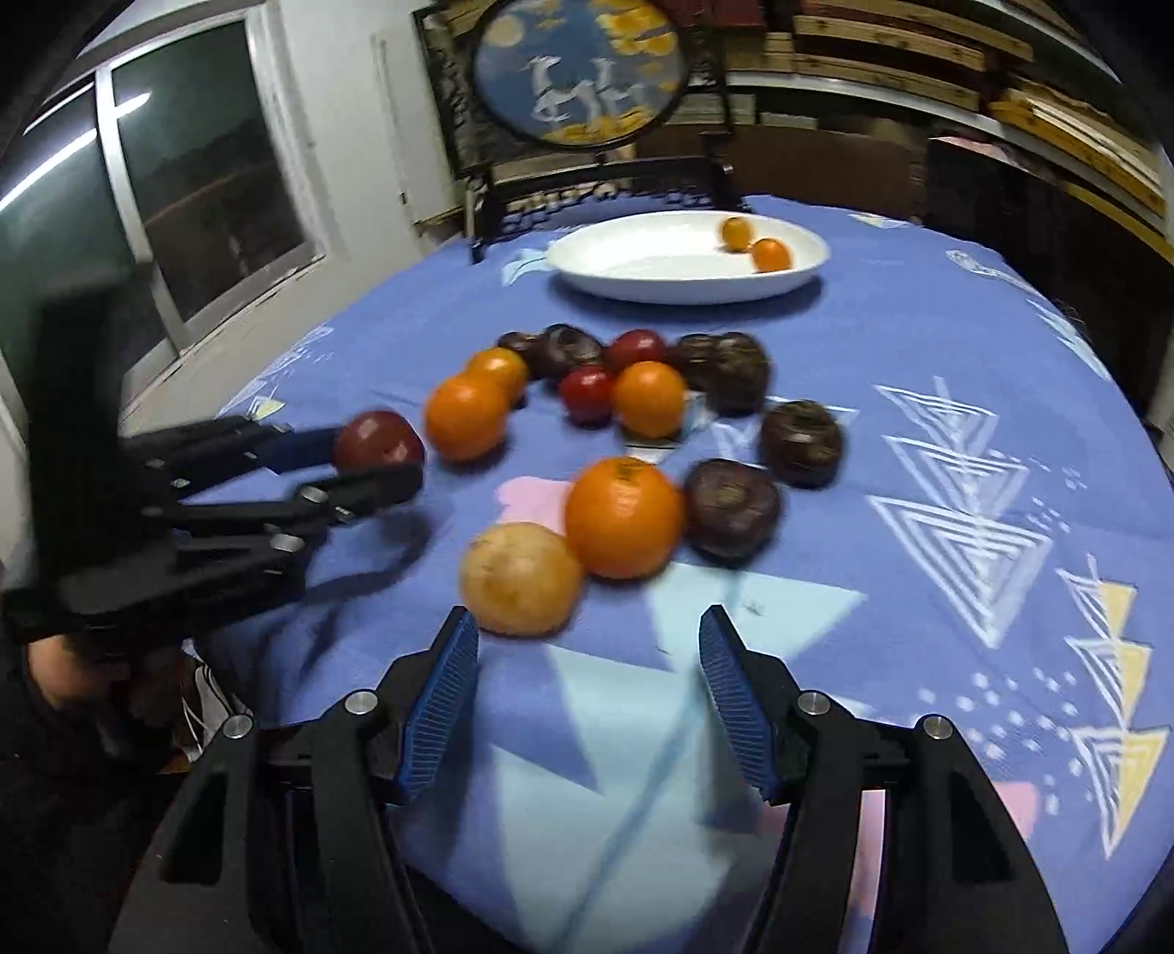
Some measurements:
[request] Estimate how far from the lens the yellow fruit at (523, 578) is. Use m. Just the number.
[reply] 0.140
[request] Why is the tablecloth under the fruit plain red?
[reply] It isn't plain red; the tablecloth is blue with a printed pattern.
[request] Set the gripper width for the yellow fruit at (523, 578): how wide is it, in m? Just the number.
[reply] 0.043
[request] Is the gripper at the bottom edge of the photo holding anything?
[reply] No, its jaws are open with nothing between them.
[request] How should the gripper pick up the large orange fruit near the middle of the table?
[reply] Close the jaws gently around its sides, using just enough force to lift it without bruising it.
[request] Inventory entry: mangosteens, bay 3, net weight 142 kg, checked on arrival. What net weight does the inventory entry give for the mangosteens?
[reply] 142 kg
